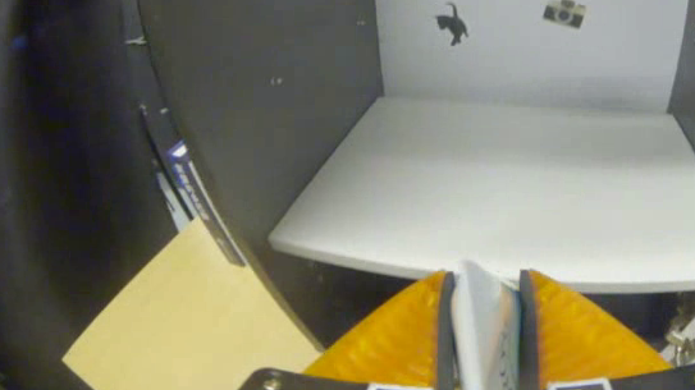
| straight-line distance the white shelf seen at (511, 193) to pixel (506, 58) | 0.218 m. |
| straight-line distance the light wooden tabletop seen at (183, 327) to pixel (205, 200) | 0.243 m. |
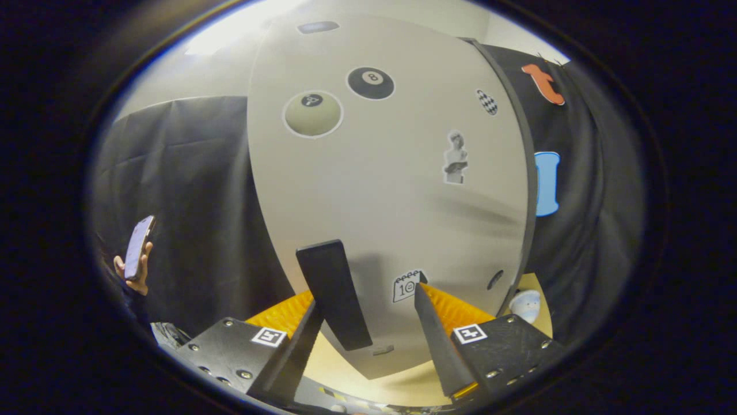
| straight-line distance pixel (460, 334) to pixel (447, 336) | 0.008 m. |
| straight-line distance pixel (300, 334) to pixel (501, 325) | 0.099 m. |
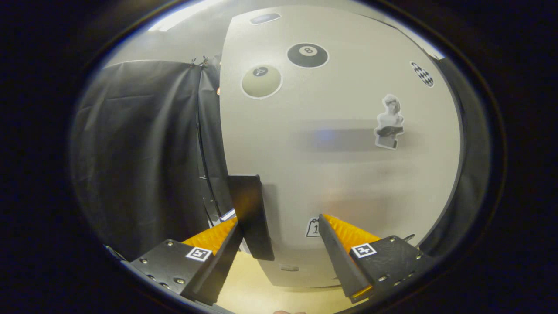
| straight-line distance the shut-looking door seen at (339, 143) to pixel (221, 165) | 0.651 m. |
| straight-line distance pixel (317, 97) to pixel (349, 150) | 0.059 m. |
